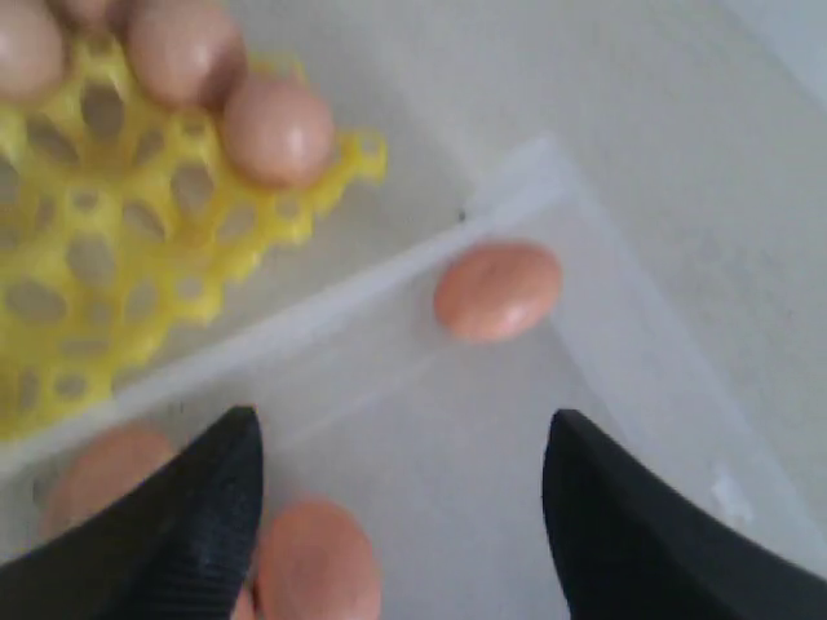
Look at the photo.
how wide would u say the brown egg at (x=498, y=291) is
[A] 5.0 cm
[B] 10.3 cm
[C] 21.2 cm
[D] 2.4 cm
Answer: [A]
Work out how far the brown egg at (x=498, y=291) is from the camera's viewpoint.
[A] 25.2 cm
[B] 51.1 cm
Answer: [A]
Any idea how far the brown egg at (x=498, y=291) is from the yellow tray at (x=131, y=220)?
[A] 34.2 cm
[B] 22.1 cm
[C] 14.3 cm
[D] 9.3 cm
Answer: [C]
